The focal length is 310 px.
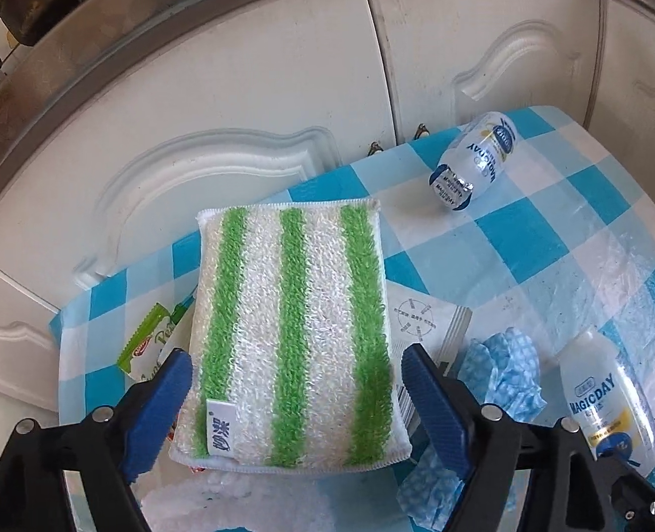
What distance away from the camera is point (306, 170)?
25.4 centimetres

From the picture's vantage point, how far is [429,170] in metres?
0.229

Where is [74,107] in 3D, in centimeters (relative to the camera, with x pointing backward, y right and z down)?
(-12.6, -16.0, -10.5)

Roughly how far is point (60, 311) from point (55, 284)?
0.042 metres

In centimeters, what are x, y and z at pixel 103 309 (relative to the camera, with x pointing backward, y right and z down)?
(-22.9, -20.9, 4.1)

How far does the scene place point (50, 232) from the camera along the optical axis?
183 millimetres

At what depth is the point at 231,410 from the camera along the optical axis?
0.340ft

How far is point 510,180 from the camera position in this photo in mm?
208

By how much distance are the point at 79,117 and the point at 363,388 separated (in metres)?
0.234

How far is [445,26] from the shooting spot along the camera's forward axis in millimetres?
183

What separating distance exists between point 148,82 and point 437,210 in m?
0.216

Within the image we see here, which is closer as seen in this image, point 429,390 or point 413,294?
point 429,390

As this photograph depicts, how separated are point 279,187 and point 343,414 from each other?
0.198m

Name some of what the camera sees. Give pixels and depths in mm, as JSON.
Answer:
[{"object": "green-striped sponge", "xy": [295, 332], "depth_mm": 121}]

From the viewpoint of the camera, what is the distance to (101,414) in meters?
0.060

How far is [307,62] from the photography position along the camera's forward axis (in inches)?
7.14

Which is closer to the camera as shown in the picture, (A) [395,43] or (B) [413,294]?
(B) [413,294]

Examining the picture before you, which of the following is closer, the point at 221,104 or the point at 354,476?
the point at 354,476
